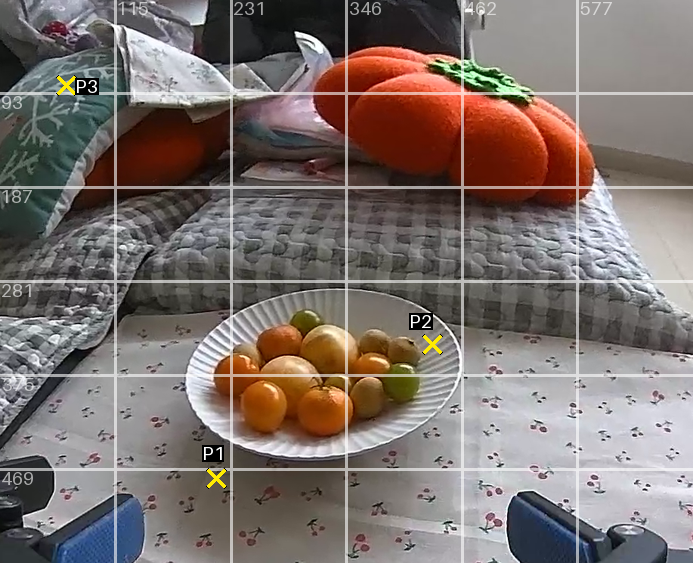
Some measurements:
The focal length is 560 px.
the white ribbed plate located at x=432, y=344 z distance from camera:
44.4 cm
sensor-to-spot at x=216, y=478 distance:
37.2 cm
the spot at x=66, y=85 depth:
63.7 cm
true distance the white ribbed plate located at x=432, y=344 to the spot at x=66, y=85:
56.4 cm
